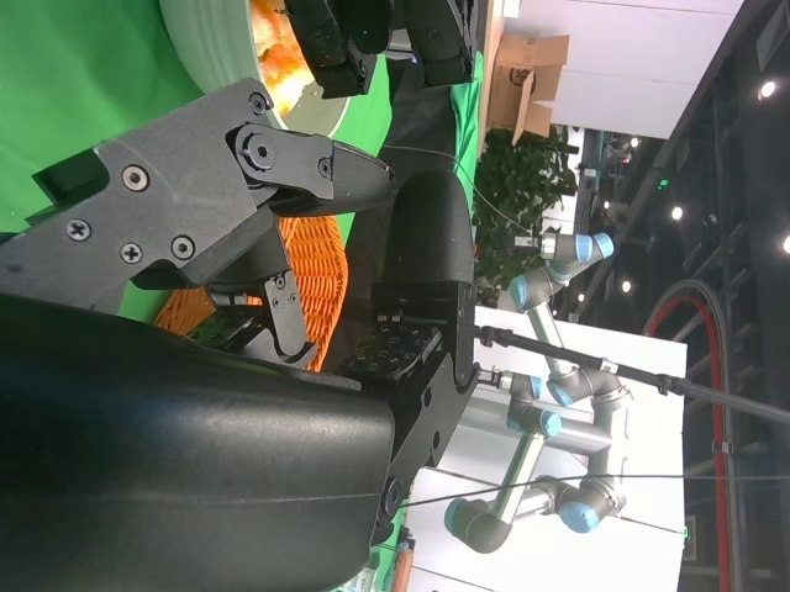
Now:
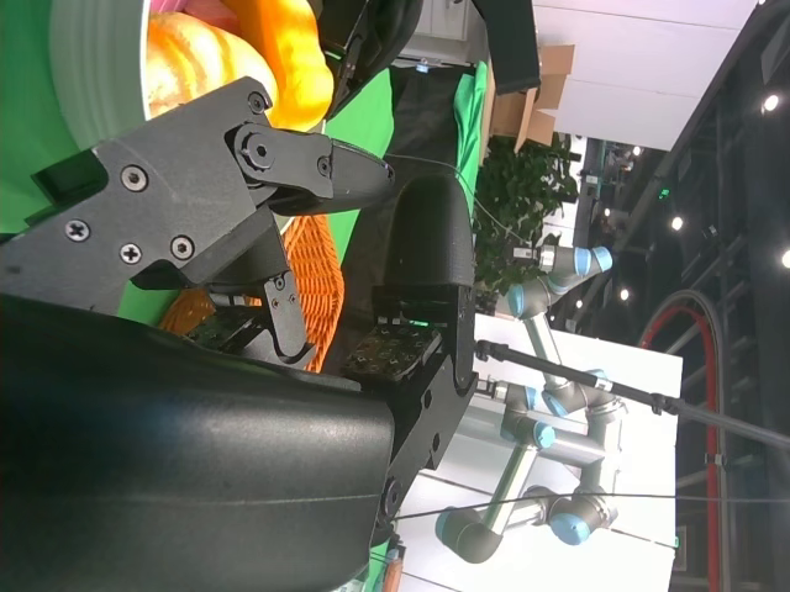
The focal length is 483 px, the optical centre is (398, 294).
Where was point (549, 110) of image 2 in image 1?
[546, 101]
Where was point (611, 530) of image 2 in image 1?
[620, 518]
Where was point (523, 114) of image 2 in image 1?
[520, 105]
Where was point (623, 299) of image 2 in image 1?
[625, 290]
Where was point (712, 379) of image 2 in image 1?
[717, 367]
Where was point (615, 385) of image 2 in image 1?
[620, 367]
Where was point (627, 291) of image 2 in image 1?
[629, 283]
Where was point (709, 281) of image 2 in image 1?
[710, 270]
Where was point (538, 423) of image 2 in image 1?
[544, 412]
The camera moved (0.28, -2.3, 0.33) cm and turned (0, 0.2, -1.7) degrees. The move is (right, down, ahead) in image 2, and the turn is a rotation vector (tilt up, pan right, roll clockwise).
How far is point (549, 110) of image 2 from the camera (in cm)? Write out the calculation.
Match in image 1: (546, 101)
Lens distortion: small
With the camera's turn undone = (546, 101) rotated by (0, -0.2, 1.7) degrees = (550, 106)
Shift in y = 106 - 110 = -4 px, too small to triangulate
Estimated depth ≈ 252.0 cm
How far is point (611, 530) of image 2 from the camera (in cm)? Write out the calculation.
Match in image 1: (620, 518)
Lens distortion: small
With the camera's turn undone = (620, 518) rotated by (0, -0.2, 1.7) degrees = (611, 524)
Shift in y = 524 - 530 = -6 px, too small to triangulate
Estimated depth ≈ 179.4 cm
